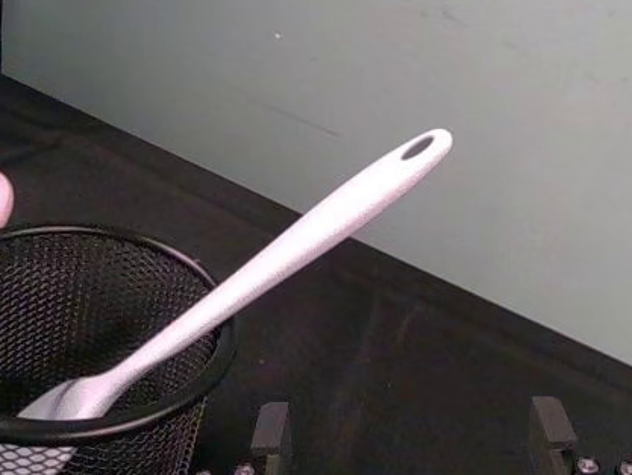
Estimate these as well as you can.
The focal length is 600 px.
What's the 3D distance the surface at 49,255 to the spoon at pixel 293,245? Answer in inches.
Around 3.4 in, point to point.
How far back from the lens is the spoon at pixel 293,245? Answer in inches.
Somewhere near 7.1 in.
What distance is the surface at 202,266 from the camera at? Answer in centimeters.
About 21.0 cm from the camera.
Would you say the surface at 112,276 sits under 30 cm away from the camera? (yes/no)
yes
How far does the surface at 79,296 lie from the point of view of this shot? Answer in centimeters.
22.1 cm from the camera.
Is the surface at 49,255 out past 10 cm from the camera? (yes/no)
yes
